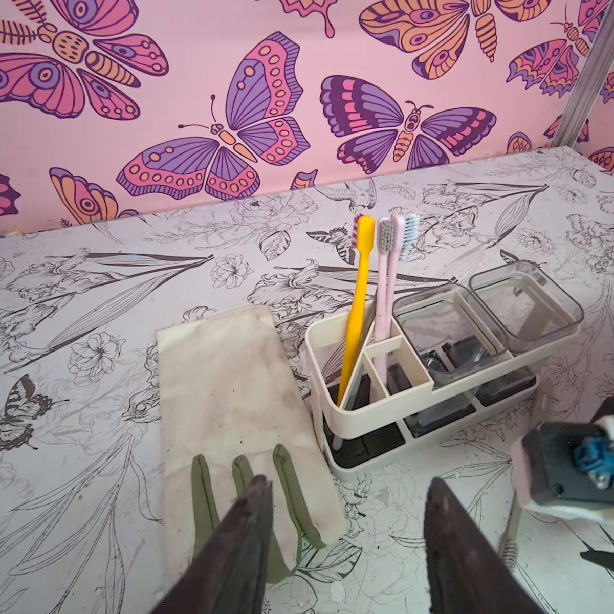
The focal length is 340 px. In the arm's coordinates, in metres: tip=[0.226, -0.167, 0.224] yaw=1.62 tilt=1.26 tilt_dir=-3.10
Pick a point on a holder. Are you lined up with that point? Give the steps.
Holder: at (316, 372)
Spot straight below the gripper: (335, 605)
Error right in the picture ≈ -0.019 m
Error up in the picture ≈ 0.105 m
Picture right, in the arm's axes = (cos(yaw), sin(yaw)) = (cos(1.62), sin(1.62)) = (-0.049, 0.999)
Picture up, in the arm's axes = (-sin(yaw), cos(yaw)) = (-0.999, -0.049)
Move = error right × picture right + error up × picture up = -0.019 × (-0.049, 0.999) + 0.105 × (-0.999, -0.049) = (-0.104, -0.024) m
Goal = tip + move = (0.226, -0.167) + (-0.104, -0.024) = (0.122, -0.191) m
Distance to move = √((-0.104)² + (-0.024)²) = 0.107 m
Lined up (within 0.02 m)? 0.107 ≥ 0.02, so no
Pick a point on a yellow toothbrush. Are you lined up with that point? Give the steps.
Yellow toothbrush: at (359, 297)
Spot straight below the gripper: (335, 605)
Error right in the picture ≈ 0.011 m
Error up in the picture ≈ 0.156 m
Picture right, in the arm's axes = (cos(yaw), sin(yaw)) = (cos(1.62), sin(1.62)) = (-0.049, 0.999)
Picture up, in the arm's axes = (-sin(yaw), cos(yaw)) = (-0.999, -0.049)
Move = error right × picture right + error up × picture up = 0.011 × (-0.049, 0.999) + 0.156 × (-0.999, -0.049) = (-0.156, 0.003) m
Goal = tip + move = (0.226, -0.167) + (-0.156, 0.003) = (0.070, -0.164) m
Distance to move = √((-0.156)² + 0.003²) = 0.156 m
Lined up (within 0.02 m)? 0.156 ≥ 0.02, so no
